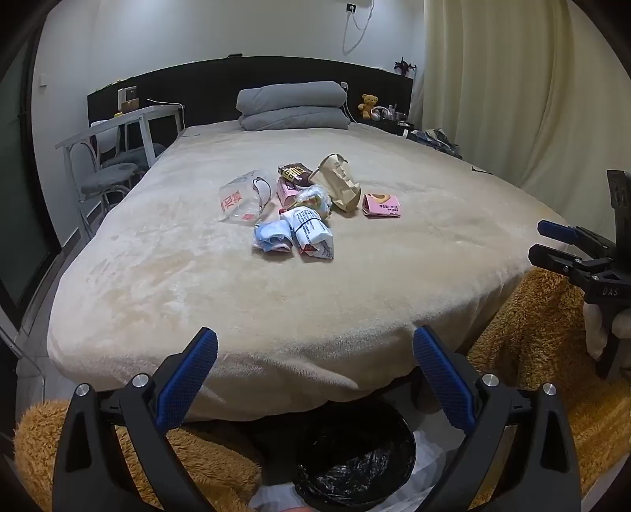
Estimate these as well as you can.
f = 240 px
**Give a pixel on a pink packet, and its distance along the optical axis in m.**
[381, 206], 0.387 m

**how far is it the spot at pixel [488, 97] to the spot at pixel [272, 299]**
1.891 m.

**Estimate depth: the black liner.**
0.430 m.

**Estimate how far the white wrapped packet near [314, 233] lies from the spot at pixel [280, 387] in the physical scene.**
0.169 m.

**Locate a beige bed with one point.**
[197, 299]

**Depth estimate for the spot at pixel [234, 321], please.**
0.212 m.

